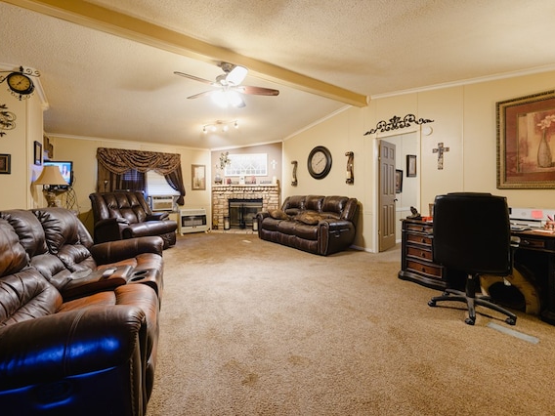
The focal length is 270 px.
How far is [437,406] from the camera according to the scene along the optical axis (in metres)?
1.35

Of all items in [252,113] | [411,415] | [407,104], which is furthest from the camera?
[252,113]

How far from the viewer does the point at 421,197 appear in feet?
13.4

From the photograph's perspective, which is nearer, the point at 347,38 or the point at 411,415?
the point at 411,415

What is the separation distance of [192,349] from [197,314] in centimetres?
52

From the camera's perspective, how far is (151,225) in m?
5.01

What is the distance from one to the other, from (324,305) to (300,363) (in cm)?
93

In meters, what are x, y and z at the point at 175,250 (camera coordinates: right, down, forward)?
(-1.90, 0.79, 5.05)

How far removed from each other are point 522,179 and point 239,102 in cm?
349

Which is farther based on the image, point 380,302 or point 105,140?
point 105,140

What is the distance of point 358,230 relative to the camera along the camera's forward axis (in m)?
5.05

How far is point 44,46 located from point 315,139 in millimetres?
4620

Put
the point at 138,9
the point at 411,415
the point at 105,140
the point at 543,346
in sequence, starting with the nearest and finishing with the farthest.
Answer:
1. the point at 411,415
2. the point at 543,346
3. the point at 138,9
4. the point at 105,140

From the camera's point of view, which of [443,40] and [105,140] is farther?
[105,140]

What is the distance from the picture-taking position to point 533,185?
3.06 m

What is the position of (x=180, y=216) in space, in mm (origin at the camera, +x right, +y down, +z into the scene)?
(-2526, 219, 7046)

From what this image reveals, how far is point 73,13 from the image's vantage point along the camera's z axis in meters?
2.18

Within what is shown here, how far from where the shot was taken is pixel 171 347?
188cm

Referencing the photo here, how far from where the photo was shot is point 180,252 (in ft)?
16.0

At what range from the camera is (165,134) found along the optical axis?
616cm

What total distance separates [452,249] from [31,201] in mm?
4891

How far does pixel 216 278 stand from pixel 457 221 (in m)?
2.62

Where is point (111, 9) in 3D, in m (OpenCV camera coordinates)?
(-1.41, -1.69, 2.31)
